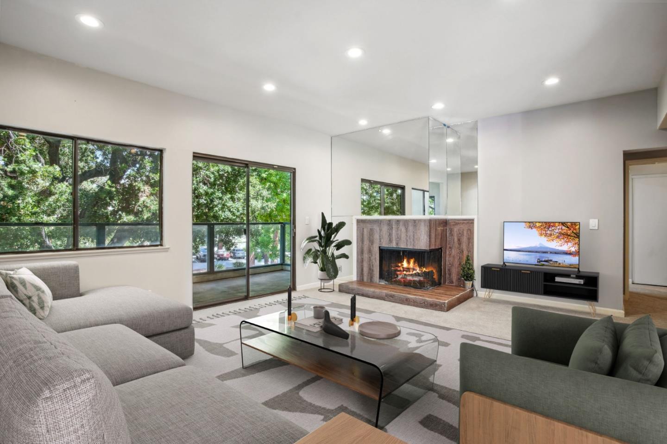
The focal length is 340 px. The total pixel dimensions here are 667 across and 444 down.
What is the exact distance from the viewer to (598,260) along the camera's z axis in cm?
439

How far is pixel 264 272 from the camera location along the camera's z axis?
5.38 meters

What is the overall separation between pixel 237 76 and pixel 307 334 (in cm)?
286

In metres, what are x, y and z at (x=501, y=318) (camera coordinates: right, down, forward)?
(2.02, 1.15, 4.11)

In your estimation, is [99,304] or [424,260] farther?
[424,260]

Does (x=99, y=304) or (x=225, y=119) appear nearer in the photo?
(x=99, y=304)

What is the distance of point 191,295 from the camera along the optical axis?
4.33 metres

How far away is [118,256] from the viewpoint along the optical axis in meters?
3.76

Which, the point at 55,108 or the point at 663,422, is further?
the point at 55,108

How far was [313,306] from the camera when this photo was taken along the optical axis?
3074 millimetres

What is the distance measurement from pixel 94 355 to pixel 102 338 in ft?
0.94

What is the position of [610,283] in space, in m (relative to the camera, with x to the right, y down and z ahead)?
(3.49, 0.78, 4.32)

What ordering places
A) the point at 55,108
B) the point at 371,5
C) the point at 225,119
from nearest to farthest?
1. the point at 371,5
2. the point at 55,108
3. the point at 225,119

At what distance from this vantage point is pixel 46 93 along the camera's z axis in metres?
3.30

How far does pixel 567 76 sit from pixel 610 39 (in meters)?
0.76

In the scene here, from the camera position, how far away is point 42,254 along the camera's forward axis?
3.29 meters

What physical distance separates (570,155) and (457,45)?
2.66 m

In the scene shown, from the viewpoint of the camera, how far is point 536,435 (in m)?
1.18

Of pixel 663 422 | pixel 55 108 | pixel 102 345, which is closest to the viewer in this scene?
pixel 663 422

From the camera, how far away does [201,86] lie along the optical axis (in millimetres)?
4027

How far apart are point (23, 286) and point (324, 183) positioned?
4405mm

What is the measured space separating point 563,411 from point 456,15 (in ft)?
8.72

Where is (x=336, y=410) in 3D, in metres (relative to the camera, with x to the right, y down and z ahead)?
(0.02, 1.13, 2.05)
